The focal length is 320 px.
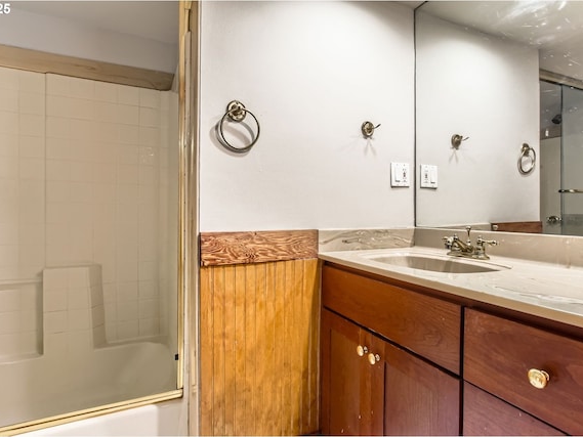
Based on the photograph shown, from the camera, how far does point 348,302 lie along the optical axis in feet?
3.60

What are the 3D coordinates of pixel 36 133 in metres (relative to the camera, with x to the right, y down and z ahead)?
(-1.52, -0.51, 1.88)

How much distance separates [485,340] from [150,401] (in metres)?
1.24

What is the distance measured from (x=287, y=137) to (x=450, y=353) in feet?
2.99

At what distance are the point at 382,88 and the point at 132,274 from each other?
1890 mm

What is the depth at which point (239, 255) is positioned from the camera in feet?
3.80

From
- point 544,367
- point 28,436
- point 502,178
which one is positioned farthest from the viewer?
point 502,178

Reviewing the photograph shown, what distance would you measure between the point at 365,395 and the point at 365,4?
5.22ft

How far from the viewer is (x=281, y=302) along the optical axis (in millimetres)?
1229

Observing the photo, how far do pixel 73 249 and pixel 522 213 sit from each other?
7.78 feet

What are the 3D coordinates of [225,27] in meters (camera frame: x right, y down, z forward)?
(-0.24, -0.71, 1.17)

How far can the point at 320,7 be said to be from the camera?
4.36 ft

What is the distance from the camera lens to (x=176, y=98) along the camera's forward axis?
206 cm

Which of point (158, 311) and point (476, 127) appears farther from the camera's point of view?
point (158, 311)

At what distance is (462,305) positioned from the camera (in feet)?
2.32

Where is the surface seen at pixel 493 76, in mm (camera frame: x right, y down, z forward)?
(885, -624, 1384)

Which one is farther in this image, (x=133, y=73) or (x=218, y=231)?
(x=133, y=73)

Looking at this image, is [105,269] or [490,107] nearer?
[490,107]

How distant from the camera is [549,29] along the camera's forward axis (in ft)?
3.70

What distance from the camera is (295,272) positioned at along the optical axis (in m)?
1.25

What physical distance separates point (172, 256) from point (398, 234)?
1362 mm

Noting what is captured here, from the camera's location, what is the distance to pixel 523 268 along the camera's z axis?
1007 millimetres

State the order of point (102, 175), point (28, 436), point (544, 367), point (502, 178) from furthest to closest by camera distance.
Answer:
point (102, 175), point (502, 178), point (28, 436), point (544, 367)
